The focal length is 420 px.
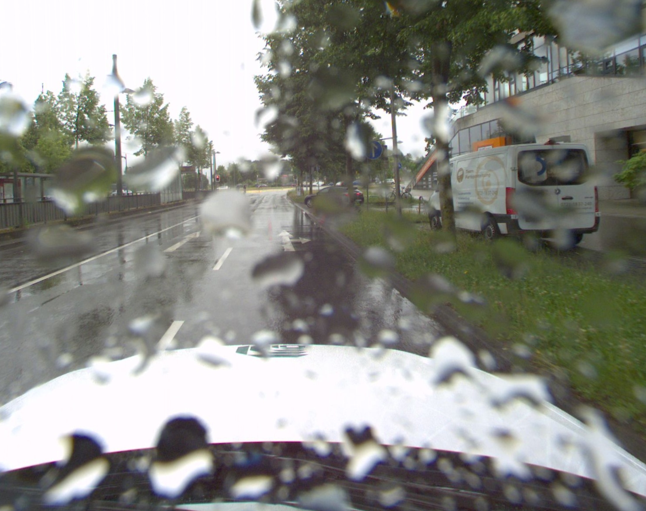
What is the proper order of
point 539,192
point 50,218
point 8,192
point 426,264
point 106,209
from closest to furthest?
point 426,264
point 539,192
point 50,218
point 106,209
point 8,192

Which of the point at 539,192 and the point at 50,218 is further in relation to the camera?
the point at 50,218

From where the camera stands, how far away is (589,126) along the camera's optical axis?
23.1 meters

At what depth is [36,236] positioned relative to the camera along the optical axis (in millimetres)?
12681

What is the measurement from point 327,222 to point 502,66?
33.5 ft

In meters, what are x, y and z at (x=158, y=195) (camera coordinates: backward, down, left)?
(-27.65, -4.01, 11.38)

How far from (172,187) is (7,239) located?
21.0 m

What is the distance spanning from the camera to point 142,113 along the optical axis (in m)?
24.7

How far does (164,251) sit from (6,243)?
207 inches

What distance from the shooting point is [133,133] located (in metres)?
25.0

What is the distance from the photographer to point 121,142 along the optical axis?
2136 centimetres

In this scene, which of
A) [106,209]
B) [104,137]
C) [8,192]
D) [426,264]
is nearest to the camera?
[426,264]

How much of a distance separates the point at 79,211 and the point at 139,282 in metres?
11.4

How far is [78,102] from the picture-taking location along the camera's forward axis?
16126mm

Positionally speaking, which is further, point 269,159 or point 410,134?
point 269,159

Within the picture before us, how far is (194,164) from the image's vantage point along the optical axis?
1796 inches

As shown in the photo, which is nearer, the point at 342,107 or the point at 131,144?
the point at 342,107

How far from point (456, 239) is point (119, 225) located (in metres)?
15.3

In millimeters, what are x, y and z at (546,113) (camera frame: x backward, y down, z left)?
(-26187, -8409, -12973)

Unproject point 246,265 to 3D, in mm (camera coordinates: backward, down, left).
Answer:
(-8596, 182, 1609)

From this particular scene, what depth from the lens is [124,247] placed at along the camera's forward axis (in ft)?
36.3

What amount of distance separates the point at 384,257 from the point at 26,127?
60.8m

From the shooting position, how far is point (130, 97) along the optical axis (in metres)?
25.2
